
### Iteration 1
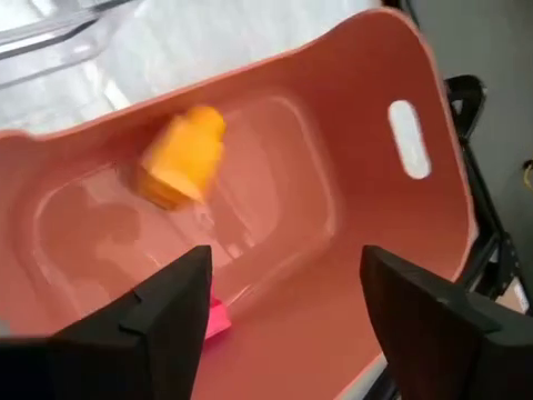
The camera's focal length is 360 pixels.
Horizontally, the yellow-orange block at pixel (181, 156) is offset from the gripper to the left.
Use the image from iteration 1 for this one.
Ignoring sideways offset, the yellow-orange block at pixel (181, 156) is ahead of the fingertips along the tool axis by 0.14 m.

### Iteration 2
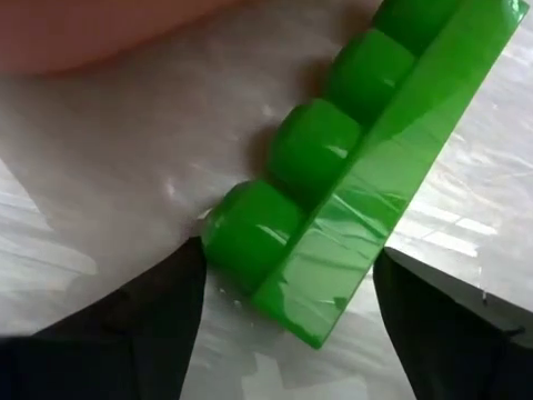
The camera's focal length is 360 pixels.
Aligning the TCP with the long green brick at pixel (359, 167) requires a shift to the right.
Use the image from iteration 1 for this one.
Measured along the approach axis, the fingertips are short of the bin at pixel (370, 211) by 0.20 m.
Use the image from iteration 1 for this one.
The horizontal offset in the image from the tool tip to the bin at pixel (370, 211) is 0.09 m to the right.
